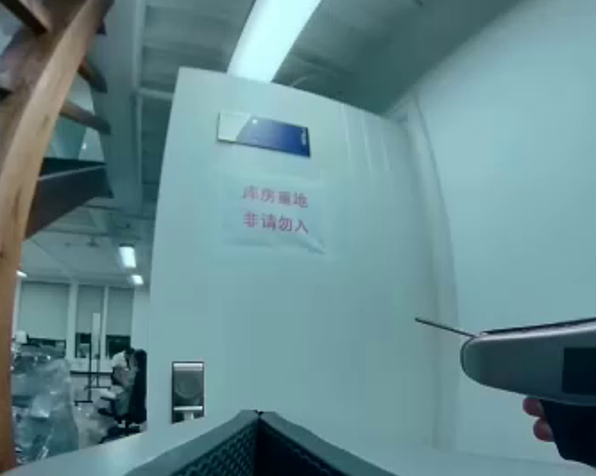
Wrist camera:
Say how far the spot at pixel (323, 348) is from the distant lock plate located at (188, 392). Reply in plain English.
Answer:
I get 346 mm.
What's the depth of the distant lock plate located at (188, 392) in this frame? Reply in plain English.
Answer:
487 mm from the camera.
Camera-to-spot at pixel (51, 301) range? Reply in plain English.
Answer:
That's 3138 mm.
